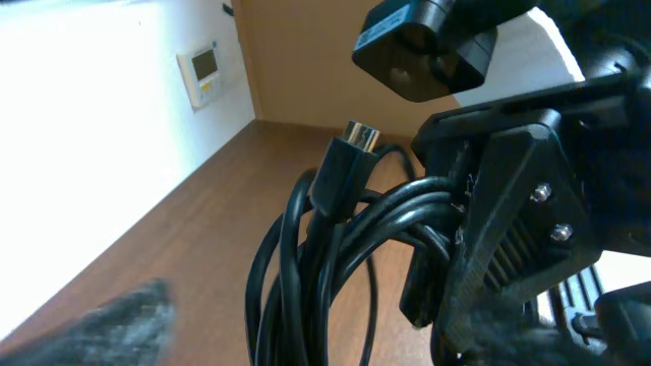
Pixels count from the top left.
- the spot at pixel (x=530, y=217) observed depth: 12.6 cm.
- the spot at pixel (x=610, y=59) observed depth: 14.4 cm.
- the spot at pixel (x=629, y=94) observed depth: 10.9 cm.
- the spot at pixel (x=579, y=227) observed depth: 12.6 cm.
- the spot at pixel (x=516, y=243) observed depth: 12.9 cm.
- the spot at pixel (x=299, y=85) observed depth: 91.3 cm.
